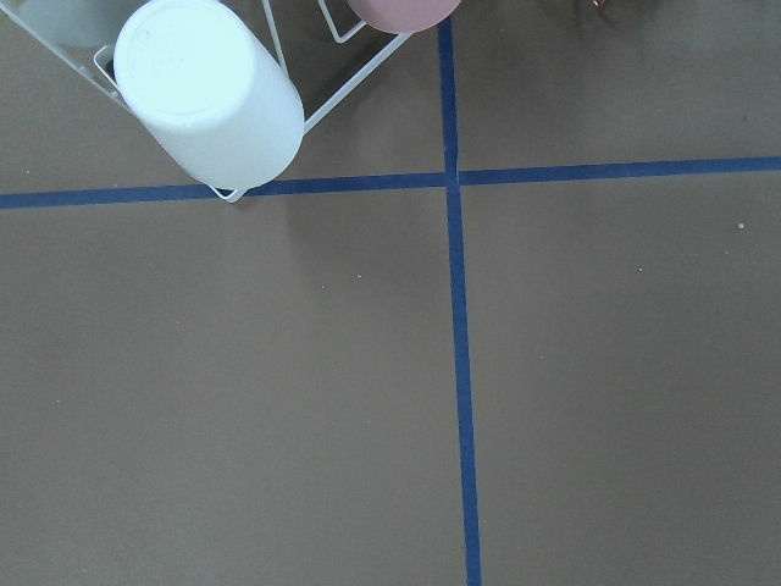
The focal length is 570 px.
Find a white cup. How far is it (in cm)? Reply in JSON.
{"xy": [210, 99], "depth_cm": 22.4}
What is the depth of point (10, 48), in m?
0.382
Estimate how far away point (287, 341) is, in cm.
38.3
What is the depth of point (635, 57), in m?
0.387
